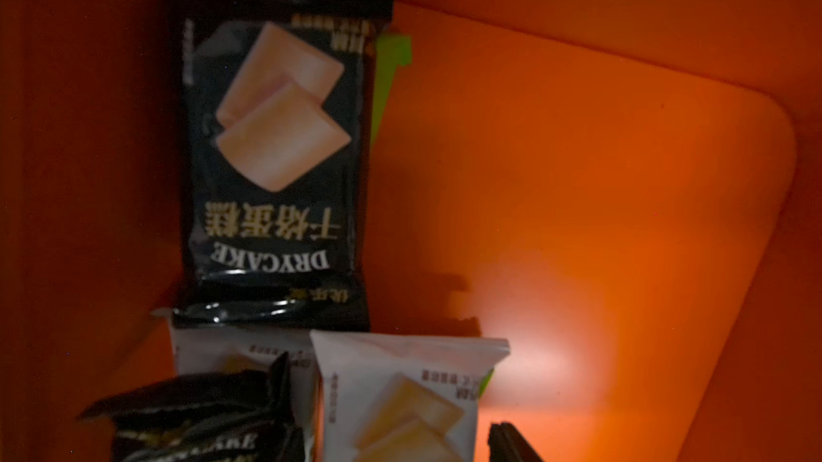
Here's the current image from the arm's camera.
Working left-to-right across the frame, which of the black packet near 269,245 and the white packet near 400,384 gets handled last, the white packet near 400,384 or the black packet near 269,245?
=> the white packet
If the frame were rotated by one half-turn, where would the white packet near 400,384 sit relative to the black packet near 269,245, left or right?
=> left
